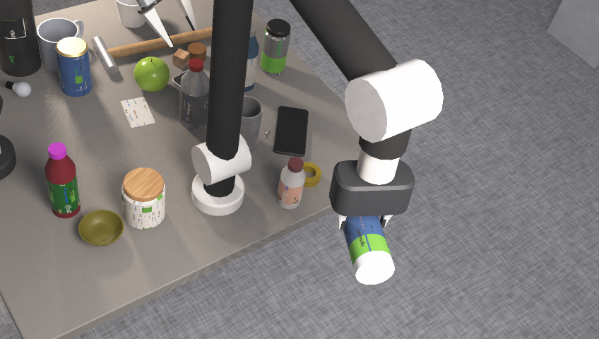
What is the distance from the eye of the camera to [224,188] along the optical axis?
4.540 feet

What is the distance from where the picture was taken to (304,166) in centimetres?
150.9

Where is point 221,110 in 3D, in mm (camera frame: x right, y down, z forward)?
(-135, -102, 1228)

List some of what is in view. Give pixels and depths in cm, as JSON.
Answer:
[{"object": "bulb", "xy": [19, 88], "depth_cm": 152.2}, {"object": "block", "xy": [181, 58], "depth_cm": 166.2}]

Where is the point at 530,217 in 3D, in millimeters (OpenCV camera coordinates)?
(826, 170, 2545)

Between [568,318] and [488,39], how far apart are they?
1418 mm

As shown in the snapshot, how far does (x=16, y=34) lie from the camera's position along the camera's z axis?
150.0 centimetres

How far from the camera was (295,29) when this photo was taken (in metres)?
3.060

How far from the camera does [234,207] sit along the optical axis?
4.620ft

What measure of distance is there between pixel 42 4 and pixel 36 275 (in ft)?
6.413

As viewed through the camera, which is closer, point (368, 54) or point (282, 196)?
point (368, 54)

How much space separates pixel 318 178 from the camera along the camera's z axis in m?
1.493

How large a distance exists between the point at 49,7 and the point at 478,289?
201.1cm

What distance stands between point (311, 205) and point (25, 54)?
704 mm

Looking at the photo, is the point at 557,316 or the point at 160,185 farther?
the point at 557,316

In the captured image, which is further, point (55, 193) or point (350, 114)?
point (55, 193)

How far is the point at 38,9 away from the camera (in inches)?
113.98

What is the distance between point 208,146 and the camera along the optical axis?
1.309 metres
